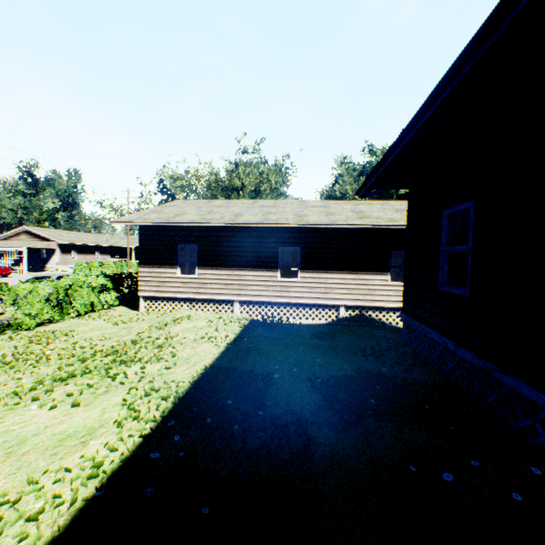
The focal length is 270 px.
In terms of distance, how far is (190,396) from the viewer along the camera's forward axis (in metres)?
4.22

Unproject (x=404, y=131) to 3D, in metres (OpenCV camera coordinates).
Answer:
(1.97, -2.11, 4.08)

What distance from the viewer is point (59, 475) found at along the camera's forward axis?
8.95 feet

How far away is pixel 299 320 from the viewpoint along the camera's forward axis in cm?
1298

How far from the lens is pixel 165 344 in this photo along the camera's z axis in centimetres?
679

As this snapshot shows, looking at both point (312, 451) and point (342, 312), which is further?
point (342, 312)

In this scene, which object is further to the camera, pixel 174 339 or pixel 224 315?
pixel 224 315

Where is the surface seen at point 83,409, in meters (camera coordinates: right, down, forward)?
(-2.70, 1.96, 3.90)

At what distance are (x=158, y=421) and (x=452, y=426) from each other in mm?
3984

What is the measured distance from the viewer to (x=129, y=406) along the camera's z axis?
395cm

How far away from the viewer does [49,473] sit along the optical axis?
2.70 metres

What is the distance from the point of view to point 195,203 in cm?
1712

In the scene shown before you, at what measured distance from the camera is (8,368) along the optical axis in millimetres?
6328

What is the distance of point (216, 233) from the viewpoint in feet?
43.3

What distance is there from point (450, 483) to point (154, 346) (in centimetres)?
607

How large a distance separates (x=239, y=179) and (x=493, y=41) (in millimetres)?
31029

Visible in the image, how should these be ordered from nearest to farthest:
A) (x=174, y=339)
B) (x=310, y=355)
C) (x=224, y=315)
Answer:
(x=310, y=355) < (x=174, y=339) < (x=224, y=315)

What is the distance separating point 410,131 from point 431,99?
79cm

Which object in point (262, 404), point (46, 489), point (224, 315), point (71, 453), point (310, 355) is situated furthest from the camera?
point (224, 315)

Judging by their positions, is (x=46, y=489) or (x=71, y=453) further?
(x=71, y=453)

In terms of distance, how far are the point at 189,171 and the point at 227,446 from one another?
3591 cm

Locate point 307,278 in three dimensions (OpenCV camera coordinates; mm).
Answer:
(1657, 259, 12773)

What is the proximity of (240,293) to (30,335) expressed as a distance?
316 inches
